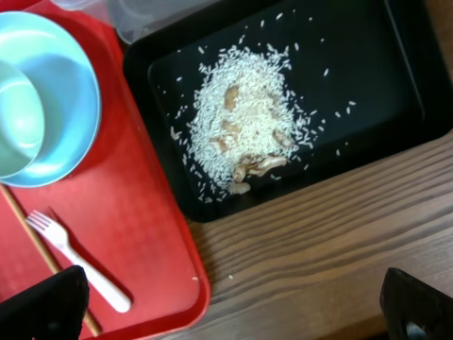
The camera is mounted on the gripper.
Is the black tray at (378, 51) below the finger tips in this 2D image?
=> No.
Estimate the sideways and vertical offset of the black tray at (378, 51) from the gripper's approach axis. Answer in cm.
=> To center the black tray at (378, 51) on the tool axis, the gripper moves 14.0 centimeters right and 5.3 centimeters up.
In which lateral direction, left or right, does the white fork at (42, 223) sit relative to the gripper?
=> It's left for the white fork at (42, 223).
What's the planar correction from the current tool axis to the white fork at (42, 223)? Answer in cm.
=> Move the gripper 22.9 centimeters left and 13.7 centimeters down.
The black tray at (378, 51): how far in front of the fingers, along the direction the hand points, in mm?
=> About 247 millimeters along the axis.
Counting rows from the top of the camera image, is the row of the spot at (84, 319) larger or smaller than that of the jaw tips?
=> The row number is larger for the spot at (84, 319).
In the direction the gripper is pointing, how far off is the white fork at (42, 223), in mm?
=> Around 229 millimeters to go.
